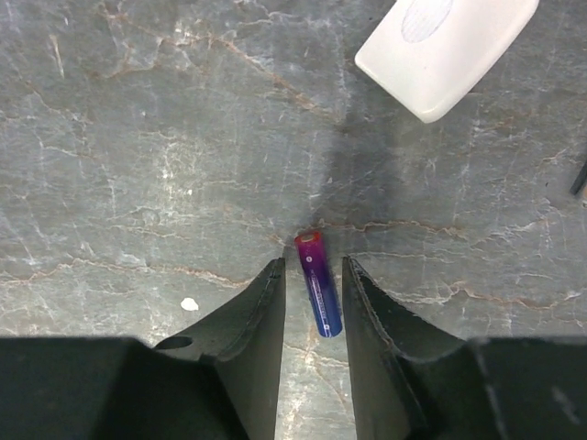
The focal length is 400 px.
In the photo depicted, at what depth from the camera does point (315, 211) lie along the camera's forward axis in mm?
149

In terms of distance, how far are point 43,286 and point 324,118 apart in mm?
137

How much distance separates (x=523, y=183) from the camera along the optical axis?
0.451 ft

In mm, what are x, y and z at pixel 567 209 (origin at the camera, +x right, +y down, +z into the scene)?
(101, -4, 140)

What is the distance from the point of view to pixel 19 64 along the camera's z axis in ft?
0.451

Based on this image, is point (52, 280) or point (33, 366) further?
point (52, 280)

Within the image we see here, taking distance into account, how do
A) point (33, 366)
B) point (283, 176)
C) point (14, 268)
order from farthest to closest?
point (14, 268), point (283, 176), point (33, 366)

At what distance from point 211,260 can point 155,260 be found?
23 mm

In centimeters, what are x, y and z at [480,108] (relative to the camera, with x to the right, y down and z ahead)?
(6.3, -3.8, 12.9)

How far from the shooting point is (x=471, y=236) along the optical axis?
0.482ft

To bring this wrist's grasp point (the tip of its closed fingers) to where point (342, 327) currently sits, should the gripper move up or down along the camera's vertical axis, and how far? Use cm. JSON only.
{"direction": "down", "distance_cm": 2.8}

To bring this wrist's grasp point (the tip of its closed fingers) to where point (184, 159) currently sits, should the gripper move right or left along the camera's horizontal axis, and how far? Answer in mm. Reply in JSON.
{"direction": "left", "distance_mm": 47}

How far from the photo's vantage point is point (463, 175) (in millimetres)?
138

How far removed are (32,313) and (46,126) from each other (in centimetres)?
8.5

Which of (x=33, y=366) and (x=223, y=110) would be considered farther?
(x=223, y=110)

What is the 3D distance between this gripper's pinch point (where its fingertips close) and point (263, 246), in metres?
0.022

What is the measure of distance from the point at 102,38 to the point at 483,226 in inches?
5.83

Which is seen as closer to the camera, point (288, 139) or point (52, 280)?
point (288, 139)

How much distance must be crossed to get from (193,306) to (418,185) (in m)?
0.104

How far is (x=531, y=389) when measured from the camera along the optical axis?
0.030m

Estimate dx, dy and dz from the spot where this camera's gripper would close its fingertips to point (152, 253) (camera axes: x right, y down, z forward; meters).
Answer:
(-0.064, -0.004, 0.012)

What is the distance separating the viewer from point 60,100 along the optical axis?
0.463ft

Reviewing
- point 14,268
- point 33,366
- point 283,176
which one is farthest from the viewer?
point 14,268

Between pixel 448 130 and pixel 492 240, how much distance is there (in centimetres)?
4.7

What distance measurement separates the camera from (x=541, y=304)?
156mm

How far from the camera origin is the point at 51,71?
0.137m

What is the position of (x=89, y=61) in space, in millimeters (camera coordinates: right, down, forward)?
(-68, -53, 135)
